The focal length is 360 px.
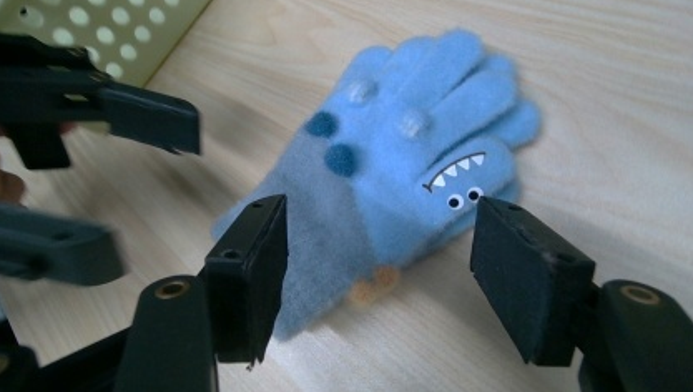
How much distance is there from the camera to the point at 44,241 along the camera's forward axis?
9.7 cm

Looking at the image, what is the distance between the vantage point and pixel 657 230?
11.3 centimetres

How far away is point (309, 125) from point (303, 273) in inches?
2.31

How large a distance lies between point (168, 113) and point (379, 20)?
0.11 meters

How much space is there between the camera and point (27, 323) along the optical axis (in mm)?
224

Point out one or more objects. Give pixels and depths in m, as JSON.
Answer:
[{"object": "glove", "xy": [401, 161], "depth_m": 0.138}]

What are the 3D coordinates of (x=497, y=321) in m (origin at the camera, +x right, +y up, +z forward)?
(0.052, -0.043, 0.123)

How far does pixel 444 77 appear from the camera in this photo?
142mm

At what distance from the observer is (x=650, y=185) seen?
0.12m

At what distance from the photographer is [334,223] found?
0.14m

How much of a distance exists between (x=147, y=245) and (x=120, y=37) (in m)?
0.13

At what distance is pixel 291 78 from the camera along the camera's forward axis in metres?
0.20

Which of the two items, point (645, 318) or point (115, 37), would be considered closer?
point (645, 318)

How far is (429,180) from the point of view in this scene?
0.13 m

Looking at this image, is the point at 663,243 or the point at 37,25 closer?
the point at 663,243

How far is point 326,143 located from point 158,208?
12.5 centimetres

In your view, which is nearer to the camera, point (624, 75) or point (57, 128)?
point (624, 75)

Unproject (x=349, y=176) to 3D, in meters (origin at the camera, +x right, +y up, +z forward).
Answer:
(0.001, 0.008, 0.142)
